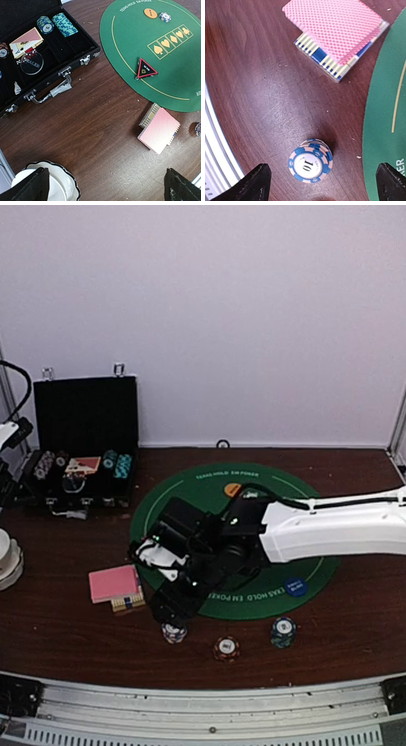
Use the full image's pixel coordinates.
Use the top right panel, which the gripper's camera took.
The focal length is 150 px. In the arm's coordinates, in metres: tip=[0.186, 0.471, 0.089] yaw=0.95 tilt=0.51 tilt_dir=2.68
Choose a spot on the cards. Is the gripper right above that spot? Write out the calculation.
Cards: pixel (334, 24)
Where the gripper would land: (327, 155)
Gap right in the image ≈ 0.011 m
Gap up in the image ≈ 0.126 m
Image right, in the arm's axes = (cos(yaw), sin(yaw)) = (cos(0.95), sin(0.95)) = (0.582, 0.813)
Image up, in the arm's axes = (-sin(yaw), cos(yaw)) = (-0.813, 0.582)
Move = gap right × image right + gap up × image up = 0.011 × (0.582, 0.813) + 0.126 × (-0.813, 0.582) = (-0.096, 0.082) m
Target = tip + move = (0.186, 0.471) + (-0.096, 0.082) = (0.090, 0.553) m
Distance to move = √((-0.096)² + 0.082²) = 0.126 m
Lined up (within 0.02 m)? 0.126 ≥ 0.02, so no
